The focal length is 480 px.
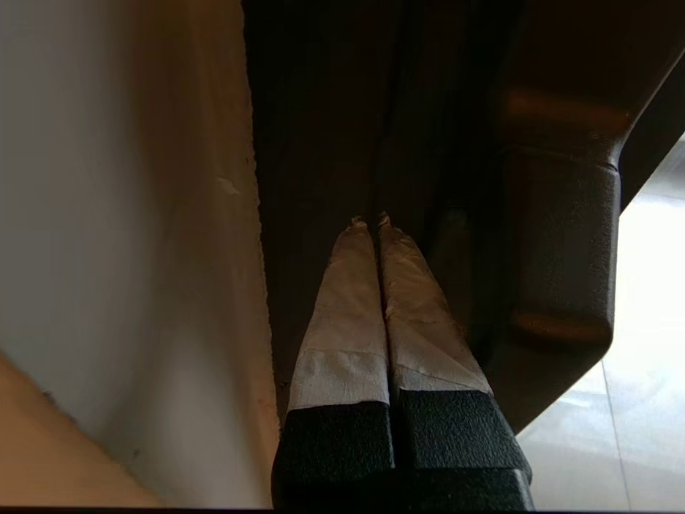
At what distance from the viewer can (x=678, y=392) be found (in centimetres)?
141.9

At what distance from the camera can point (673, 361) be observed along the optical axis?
148.5 centimetres

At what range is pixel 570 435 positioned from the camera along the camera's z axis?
130.7 cm

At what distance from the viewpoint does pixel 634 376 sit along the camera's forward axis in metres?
1.44

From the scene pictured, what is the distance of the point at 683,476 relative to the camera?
1.28 m
